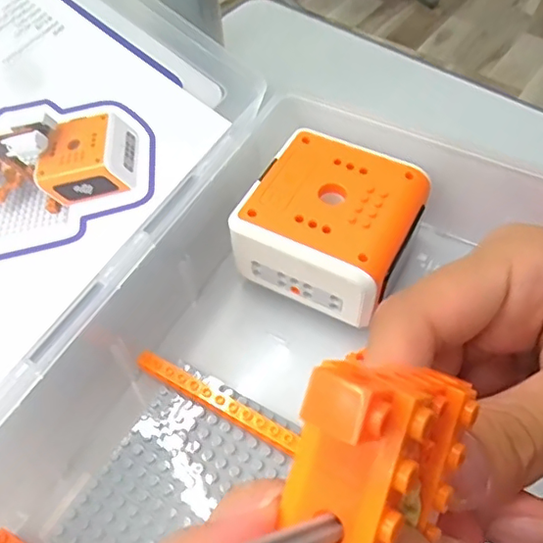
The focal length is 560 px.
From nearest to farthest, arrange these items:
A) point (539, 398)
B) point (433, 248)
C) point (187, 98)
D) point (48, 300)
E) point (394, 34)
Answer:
1. point (539, 398)
2. point (48, 300)
3. point (187, 98)
4. point (433, 248)
5. point (394, 34)

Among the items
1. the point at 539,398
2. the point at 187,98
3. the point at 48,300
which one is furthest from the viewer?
the point at 187,98

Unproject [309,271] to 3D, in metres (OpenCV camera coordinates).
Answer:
(0.020, 0.000, 0.295)

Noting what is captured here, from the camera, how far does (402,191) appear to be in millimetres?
315

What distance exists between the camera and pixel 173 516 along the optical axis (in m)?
0.267

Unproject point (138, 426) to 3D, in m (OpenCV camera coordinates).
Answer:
(-0.069, 0.081, 0.295)

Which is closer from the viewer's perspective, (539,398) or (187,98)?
(539,398)

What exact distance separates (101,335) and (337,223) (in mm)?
144

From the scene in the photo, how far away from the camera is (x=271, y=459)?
28.4 cm

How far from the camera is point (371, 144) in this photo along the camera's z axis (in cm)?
34.8

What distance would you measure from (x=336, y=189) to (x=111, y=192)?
12.3 centimetres

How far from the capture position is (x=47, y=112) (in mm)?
303

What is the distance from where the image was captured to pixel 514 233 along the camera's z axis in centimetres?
15.6

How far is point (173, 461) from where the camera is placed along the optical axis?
282mm

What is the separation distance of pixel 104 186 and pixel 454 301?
0.213m

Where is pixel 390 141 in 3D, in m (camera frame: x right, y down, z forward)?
(0.072, -0.078, 0.340)

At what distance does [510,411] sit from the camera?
0.130 meters

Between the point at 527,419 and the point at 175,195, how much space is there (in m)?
0.222

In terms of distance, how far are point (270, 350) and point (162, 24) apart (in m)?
0.215

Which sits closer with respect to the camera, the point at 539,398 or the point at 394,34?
the point at 539,398

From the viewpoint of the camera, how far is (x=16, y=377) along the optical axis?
24.1cm

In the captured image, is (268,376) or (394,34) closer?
(268,376)

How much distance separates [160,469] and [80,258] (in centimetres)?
11.2
